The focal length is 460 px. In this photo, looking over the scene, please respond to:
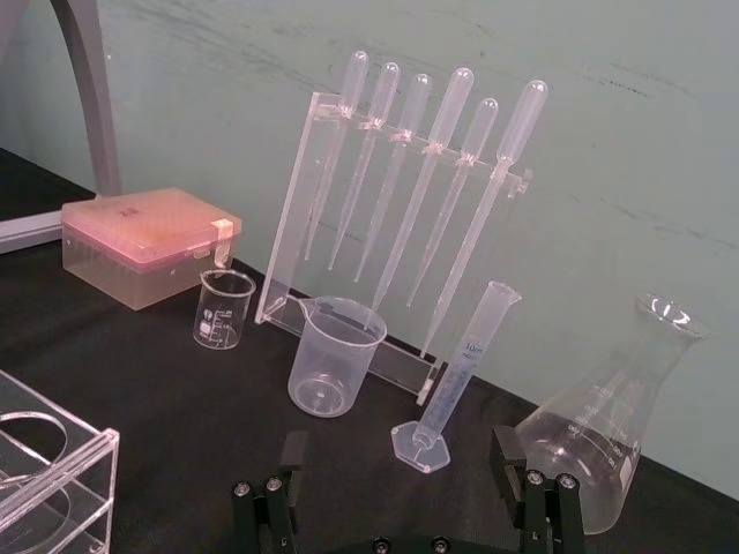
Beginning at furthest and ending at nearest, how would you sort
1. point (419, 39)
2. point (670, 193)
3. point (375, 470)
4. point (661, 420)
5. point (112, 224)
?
point (661, 420), point (419, 39), point (670, 193), point (112, 224), point (375, 470)

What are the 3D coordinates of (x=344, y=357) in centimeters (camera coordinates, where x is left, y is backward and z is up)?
(1.9, -28.8, -4.6)

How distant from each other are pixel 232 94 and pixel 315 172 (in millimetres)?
435

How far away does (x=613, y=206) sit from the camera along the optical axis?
55.8cm

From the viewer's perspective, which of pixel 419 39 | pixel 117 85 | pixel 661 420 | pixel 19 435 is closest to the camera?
pixel 19 435

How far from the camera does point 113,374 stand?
0.934ft

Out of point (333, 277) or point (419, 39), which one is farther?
point (333, 277)

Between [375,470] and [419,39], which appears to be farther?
[419,39]

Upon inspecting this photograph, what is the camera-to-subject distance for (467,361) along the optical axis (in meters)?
0.279

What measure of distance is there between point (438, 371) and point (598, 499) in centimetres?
14.8

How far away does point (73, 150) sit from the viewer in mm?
838

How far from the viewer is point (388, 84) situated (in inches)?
11.94

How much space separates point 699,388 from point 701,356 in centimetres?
4.8

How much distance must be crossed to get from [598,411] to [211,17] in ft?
2.326

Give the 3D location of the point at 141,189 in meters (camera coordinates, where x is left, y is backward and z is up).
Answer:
(0.416, -0.807, 0.169)

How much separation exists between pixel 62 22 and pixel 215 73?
377mm

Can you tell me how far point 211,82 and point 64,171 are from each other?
0.398 metres

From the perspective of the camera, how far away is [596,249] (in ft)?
1.908

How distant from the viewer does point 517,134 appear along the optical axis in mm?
292

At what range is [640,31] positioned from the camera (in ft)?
1.620

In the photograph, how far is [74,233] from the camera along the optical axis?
1.109ft

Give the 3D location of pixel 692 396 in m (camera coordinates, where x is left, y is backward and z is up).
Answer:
(-0.423, -0.599, -0.149)

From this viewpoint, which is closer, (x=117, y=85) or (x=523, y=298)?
(x=523, y=298)
